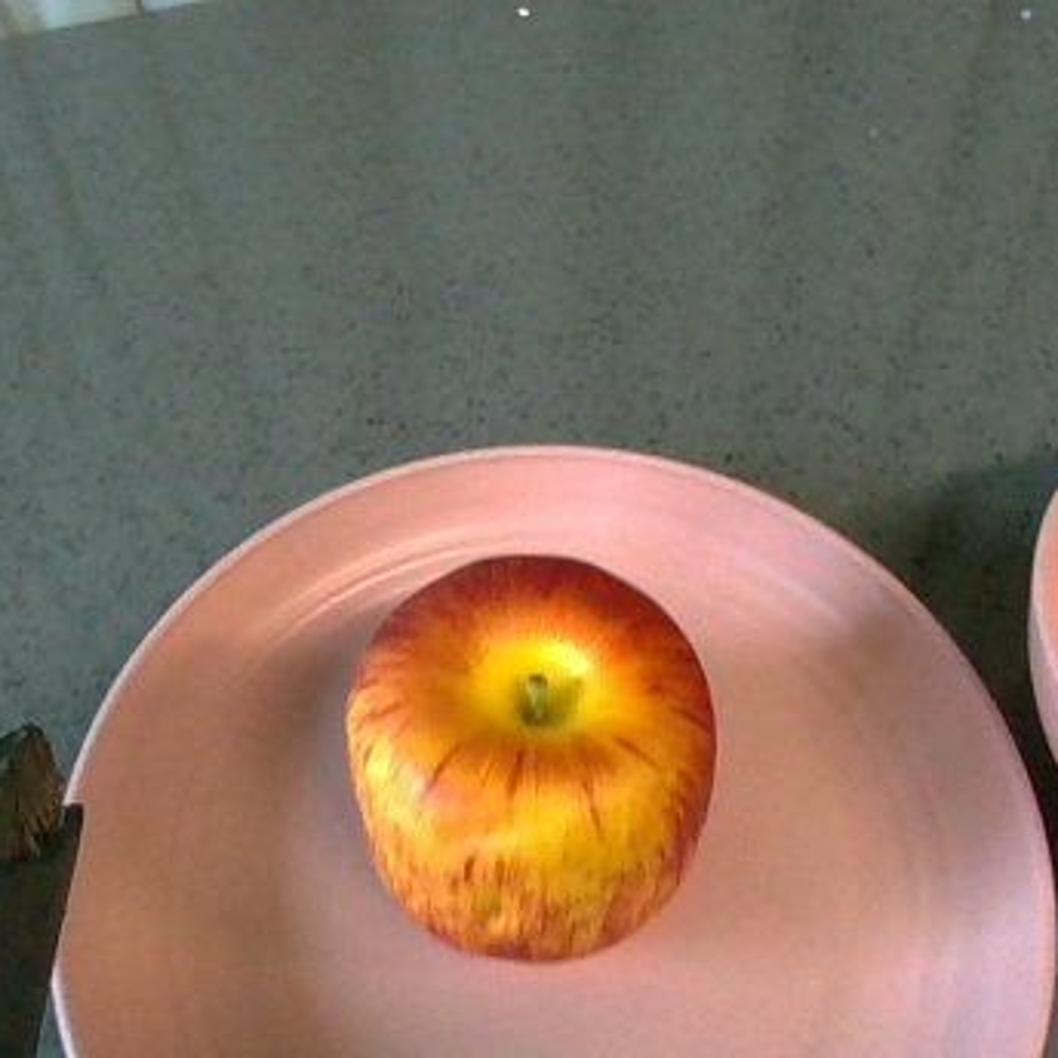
What does the apple at [533, 748] measure across (millimeters)? Answer in JSON.
Answer: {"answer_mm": 64}
How far off is the apple at [533, 748] from whoever took this picture (millimeters)? Answer in JSON.
Answer: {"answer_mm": 206}
Could you estimate how far the plate at [813, 1022] is from the camera (millimeters)? Answer in JSON.
Answer: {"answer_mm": 234}
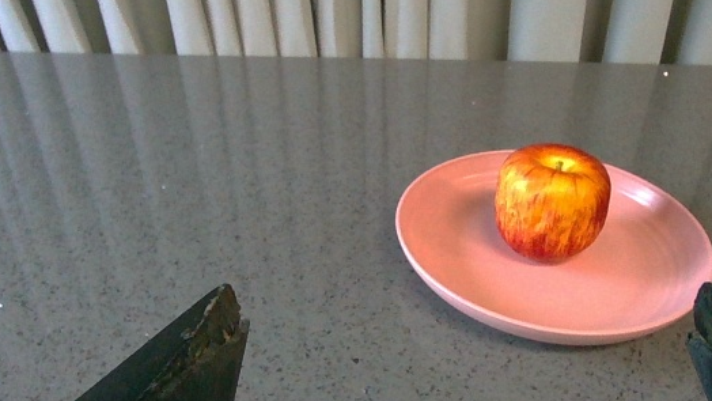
How far off is the apple at [552, 200] from whoever took this picture (millimeters)? Answer in JSON.
Answer: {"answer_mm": 308}
Could you estimate how far the plate at [613, 299] is from the camera (millimeters)? Answer in JSON.
Answer: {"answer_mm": 315}
